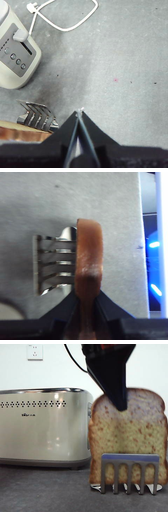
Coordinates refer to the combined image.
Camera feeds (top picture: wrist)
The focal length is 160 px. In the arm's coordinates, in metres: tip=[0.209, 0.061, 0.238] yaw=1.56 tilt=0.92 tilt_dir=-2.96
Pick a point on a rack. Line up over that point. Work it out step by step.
Rack: pixel (37, 117)
Spot straight below the gripper: (105, 150)
Offset right in the image ≈ -0.165 m
Offset up in the image ≈ 0.078 m
Image right, in the arm's axes = (cos(yaw), sin(yaw)) = (cos(1.56), sin(1.56)) = (0.011, 1.000)
Image up, in the arm's axes = (-sin(yaw), cos(yaw)) = (-1.000, 0.011)
Move = offset right × image right + offset up × image up = -0.165 × (0.011, 1.000) + 0.078 × (-1.000, 0.011) = (-0.080, -0.164) m
Target = tip + move = (0.209, 0.061) + (-0.080, -0.164) = (0.129, -0.103) m
Length of the move = √((-0.080)² + (-0.164)²) = 0.182 m
Lined up before the move (within 0.02 m)? 0.182 ≥ 0.02, so no
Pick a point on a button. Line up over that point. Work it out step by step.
Button: pixel (13, 56)
Spot straight below the gripper: (105, 150)
Offset right in the image ≈ -0.186 m
Offset up in the image ≈ 0.187 m
Image right, in the arm's axes = (cos(yaw), sin(yaw)) = (cos(1.56), sin(1.56)) = (0.011, 1.000)
Image up, in the arm's axes = (-sin(yaw), cos(yaw)) = (-1.000, 0.011)
Move = offset right × image right + offset up × image up = -0.186 × (0.011, 1.000) + 0.187 × (-1.000, 0.011) = (-0.189, -0.184) m
Target = tip + move = (0.209, 0.061) + (-0.189, -0.184) = (0.020, -0.123) m
Length of the move = √((-0.189)² + (-0.184)²) = 0.264 m
Lined up before the move (within 0.02 m)? 0.264 ≥ 0.02, so no
